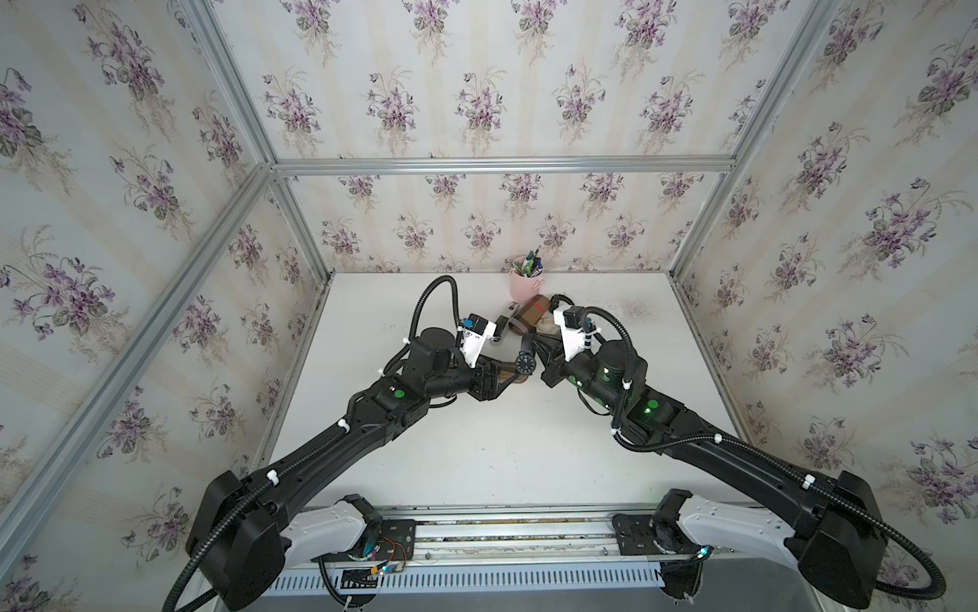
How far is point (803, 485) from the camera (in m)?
0.430
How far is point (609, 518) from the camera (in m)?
0.777
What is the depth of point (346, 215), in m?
1.092
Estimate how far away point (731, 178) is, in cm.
98.4
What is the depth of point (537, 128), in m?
0.925
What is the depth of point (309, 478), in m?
0.442
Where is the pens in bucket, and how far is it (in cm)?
(532, 265), 107.0 cm
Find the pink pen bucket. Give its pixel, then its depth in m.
(523, 288), 1.087 m
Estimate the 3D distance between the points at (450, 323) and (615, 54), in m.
0.692
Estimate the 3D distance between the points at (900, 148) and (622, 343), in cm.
57.9
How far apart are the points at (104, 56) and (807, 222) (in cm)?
128.8
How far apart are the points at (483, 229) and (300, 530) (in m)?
0.872
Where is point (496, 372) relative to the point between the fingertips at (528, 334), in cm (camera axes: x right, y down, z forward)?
-6.4, 6.2, -6.6
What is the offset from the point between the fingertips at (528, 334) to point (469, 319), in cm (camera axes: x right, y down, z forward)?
-11.1, -3.1, -4.3
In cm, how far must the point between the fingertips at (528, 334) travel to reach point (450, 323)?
15.9
